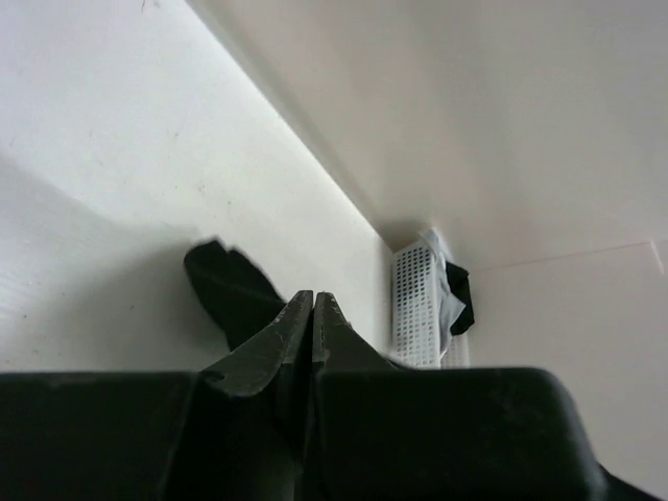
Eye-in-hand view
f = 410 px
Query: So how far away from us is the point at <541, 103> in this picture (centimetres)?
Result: 57.8 cm
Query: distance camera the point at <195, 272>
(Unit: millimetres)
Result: 372 mm
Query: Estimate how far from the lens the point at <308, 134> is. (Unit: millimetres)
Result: 664 mm
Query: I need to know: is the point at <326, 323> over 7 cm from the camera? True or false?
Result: True
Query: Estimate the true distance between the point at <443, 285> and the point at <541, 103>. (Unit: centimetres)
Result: 40.2 cm
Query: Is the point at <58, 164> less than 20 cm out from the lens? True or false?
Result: False
